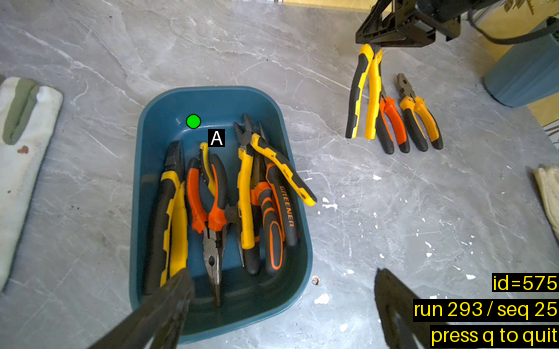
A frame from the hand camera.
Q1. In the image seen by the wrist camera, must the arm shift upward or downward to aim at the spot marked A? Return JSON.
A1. {"answer": "up"}

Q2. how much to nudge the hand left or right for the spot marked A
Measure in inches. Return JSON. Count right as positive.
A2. {"right_in": -4.9}

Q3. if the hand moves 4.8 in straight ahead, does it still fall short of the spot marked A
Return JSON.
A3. {"answer": true}

